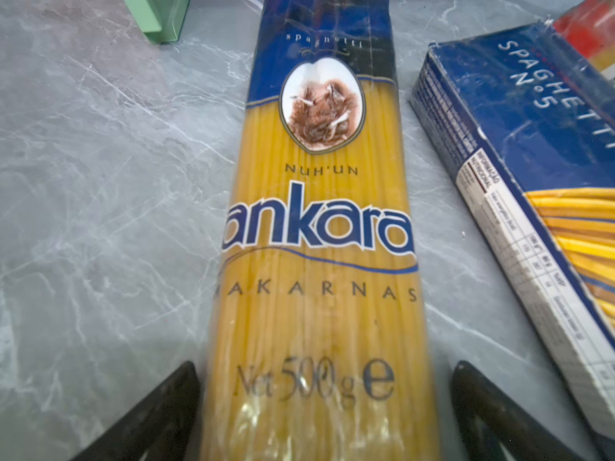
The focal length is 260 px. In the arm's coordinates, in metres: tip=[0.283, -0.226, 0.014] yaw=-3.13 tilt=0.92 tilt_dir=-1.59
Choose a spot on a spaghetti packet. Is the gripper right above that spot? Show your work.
Spaghetti packet: at (321, 390)
Spot straight below the gripper: (324, 379)
Offset right in the image ≈ -0.002 m
Offset up in the image ≈ -0.002 m
Image right, in the arm's axes = (cos(yaw), sin(yaw)) = (cos(-3.13), sin(-3.13)) = (-1.000, -0.012)
Image up, in the arm's axes = (-sin(yaw), cos(yaw)) = (0.012, -1.000)
Move = offset right × image right + offset up × image up = -0.002 × (-1.000, -0.012) + (-0.002) × (0.012, -1.000) = (0.002, 0.002) m
Target = tip + move = (0.283, -0.226) + (0.002, 0.002) = (0.285, -0.224) m
Distance to move = √(0.002² + 0.002²) = 0.003 m
Lined up (within 0.02 m)? 0.003 < 0.02, so yes
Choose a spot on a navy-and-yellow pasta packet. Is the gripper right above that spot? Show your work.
Navy-and-yellow pasta packet: at (585, 195)
Spot straight below the gripper: (324, 379)
Offset right in the image ≈ 0.087 m
Offset up in the image ≈ 0.051 m
Image right, in the arm's axes = (cos(yaw), sin(yaw)) = (cos(-3.13), sin(-3.13)) = (-1.000, -0.012)
Image up, in the arm's axes = (-sin(yaw), cos(yaw)) = (0.012, -1.000)
Move = offset right × image right + offset up × image up = 0.087 × (-1.000, -0.012) + 0.051 × (0.012, -1.000) = (-0.086, -0.052) m
Target = tip + move = (0.283, -0.226) + (-0.086, -0.052) = (0.197, -0.278) m
Distance to move = √((-0.086)² + (-0.052)²) = 0.100 m
Lined up (within 0.02 m)? 0.100 ≥ 0.02, so no
